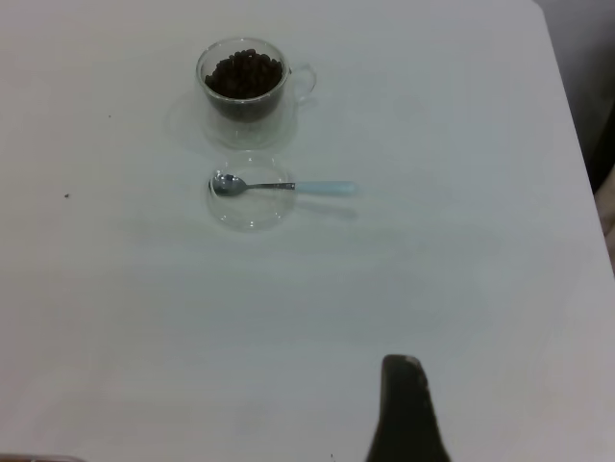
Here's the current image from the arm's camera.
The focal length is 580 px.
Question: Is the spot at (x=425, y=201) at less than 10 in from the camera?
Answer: no

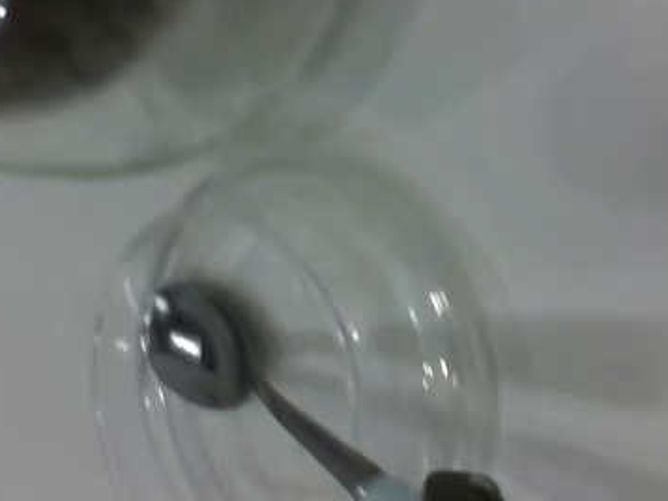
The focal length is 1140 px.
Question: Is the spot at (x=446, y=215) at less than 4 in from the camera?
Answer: no

